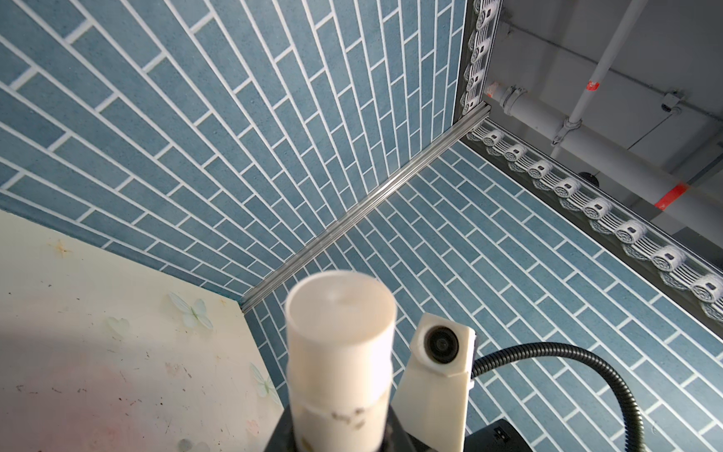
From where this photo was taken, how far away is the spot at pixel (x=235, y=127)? 49.4 cm
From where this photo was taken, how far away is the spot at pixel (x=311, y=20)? 47.2 cm
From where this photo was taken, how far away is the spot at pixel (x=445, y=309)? 72.1 cm
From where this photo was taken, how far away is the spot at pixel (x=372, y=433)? 6.3 cm
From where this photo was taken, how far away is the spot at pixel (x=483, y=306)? 70.8 cm
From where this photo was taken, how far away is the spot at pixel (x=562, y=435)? 57.5 cm
